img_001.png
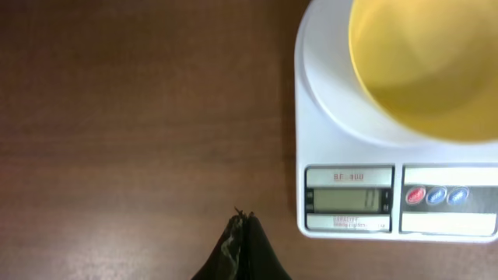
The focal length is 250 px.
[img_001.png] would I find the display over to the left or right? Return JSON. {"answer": "right"}
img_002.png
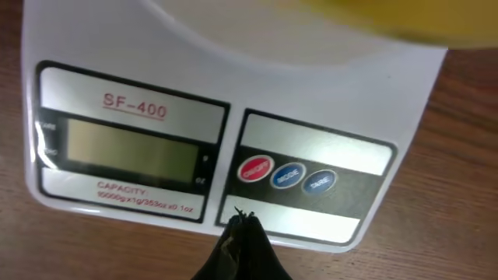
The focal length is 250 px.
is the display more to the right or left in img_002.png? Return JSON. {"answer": "left"}
